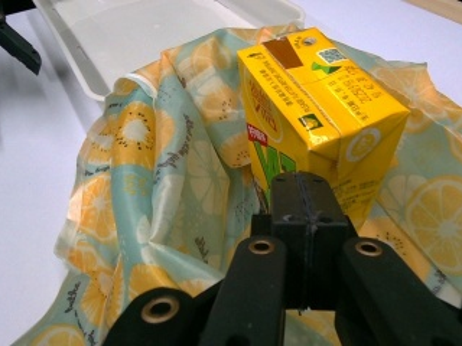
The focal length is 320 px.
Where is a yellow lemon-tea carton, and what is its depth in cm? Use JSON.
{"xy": [325, 118], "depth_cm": 10.6}
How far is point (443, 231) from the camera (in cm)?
15.6
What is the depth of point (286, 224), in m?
0.072
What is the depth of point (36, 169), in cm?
24.0
